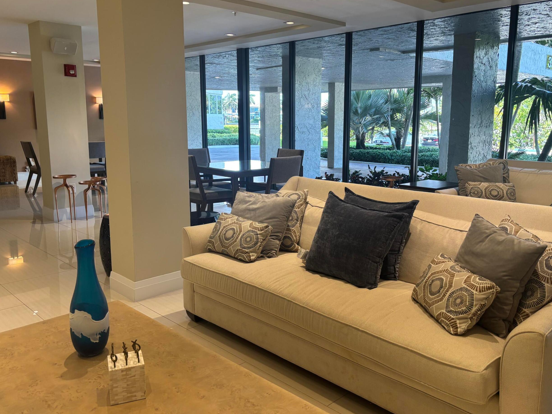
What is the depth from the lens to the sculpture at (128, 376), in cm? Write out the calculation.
Edge pixels: (123, 341), (126, 402)
Real size parallel to the image plane ≈ 20.5 cm
Size in the image = √((126 - 123)² + (402 - 341)²) = 61 px
Focal length ≈ 490 px
Depth = focal length · real size / size in the image = 490 · 20.5 / 61 = 164.7 cm
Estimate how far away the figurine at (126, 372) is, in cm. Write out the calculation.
Edge pixels: (123, 341), (126, 402)
Real size parallel to the image plane ≈ 20.6 cm
Size in the image = √((126 - 123)² + (402 - 341)²) = 61 px
Depth = focal length · real size / size in the image = 490 · 20.6 / 61 = 165.5 cm
